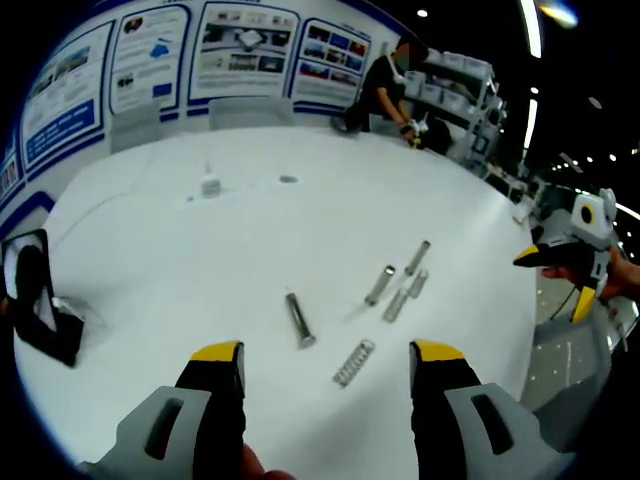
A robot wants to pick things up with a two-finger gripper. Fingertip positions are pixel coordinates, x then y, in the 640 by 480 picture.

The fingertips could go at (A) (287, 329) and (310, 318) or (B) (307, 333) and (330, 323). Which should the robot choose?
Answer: A

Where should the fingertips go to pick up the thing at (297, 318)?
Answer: [[282, 323], [311, 315]]

